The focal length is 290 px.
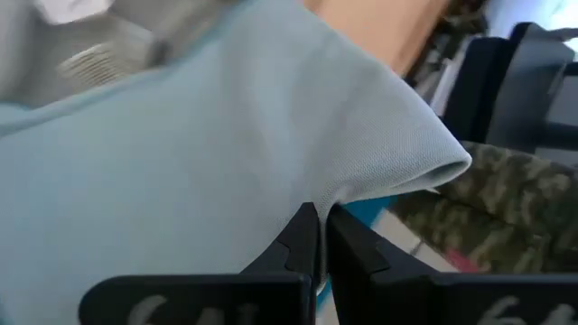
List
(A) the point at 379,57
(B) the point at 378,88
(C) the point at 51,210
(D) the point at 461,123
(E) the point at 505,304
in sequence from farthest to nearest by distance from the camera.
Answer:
(D) the point at 461,123 → (A) the point at 379,57 → (C) the point at 51,210 → (B) the point at 378,88 → (E) the point at 505,304

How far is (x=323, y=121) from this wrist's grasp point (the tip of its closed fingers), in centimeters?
4.1

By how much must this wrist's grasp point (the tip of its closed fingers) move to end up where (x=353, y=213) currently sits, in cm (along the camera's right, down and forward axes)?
(5.1, 2.9, 18.2)

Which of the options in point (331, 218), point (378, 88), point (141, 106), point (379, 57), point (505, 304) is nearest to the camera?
point (505, 304)

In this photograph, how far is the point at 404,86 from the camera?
113 mm

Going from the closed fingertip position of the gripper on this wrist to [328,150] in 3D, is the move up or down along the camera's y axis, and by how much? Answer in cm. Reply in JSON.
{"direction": "up", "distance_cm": 2.5}

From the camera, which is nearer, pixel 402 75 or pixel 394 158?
pixel 394 158

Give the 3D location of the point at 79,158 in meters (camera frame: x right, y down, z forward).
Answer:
(-0.123, -0.004, 0.167)

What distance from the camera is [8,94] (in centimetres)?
17.5

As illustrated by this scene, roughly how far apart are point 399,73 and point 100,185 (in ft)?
1.032

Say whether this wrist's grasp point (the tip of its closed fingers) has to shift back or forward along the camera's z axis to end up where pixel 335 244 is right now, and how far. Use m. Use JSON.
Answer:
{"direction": "back", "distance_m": 0.027}

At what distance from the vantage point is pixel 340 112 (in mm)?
120

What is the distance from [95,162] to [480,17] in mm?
371

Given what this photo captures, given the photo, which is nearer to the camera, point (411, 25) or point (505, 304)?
point (505, 304)

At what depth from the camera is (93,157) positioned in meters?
0.169

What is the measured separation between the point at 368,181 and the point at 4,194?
0.620 feet

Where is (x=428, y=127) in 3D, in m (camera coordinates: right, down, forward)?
(0.047, -0.013, 0.101)

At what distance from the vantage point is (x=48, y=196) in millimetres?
159

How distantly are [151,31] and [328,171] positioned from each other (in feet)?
0.582

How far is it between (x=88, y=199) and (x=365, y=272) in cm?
16.5

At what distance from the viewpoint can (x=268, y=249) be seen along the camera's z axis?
0.229ft

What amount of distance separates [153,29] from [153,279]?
218 millimetres

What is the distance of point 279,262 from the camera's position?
63mm

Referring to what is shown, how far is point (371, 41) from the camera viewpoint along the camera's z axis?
0.310 metres

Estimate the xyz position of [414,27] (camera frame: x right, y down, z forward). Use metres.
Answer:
(0.140, -0.158, 0.333)

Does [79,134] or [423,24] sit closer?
[79,134]

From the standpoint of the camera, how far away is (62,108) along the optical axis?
0.175 meters
